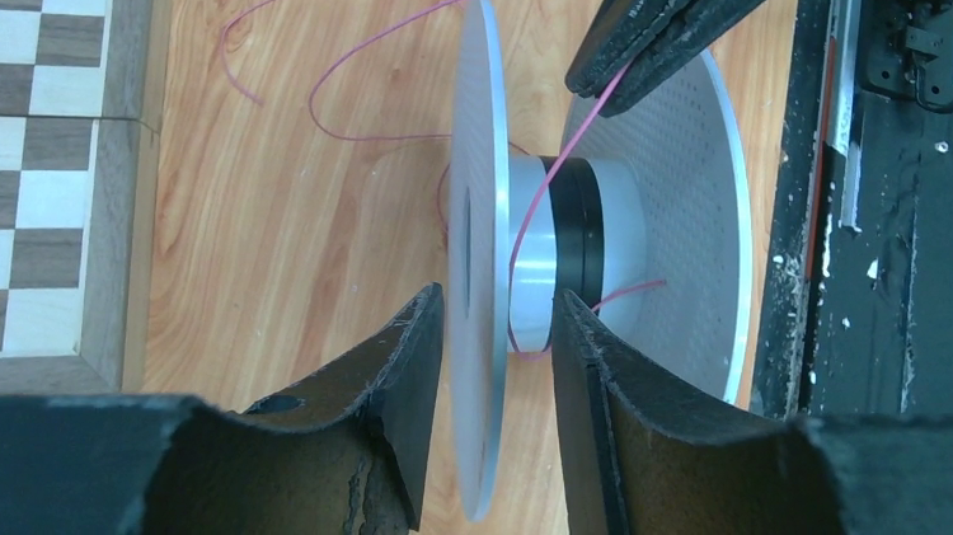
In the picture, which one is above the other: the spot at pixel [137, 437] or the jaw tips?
In the picture, the jaw tips are above the spot at pixel [137, 437].
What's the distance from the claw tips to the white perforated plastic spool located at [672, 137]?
The separation between the fingertips and the white perforated plastic spool located at [672, 137] measures 0.08 metres.
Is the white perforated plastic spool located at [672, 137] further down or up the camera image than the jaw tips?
The white perforated plastic spool located at [672, 137] is further up in the camera image.
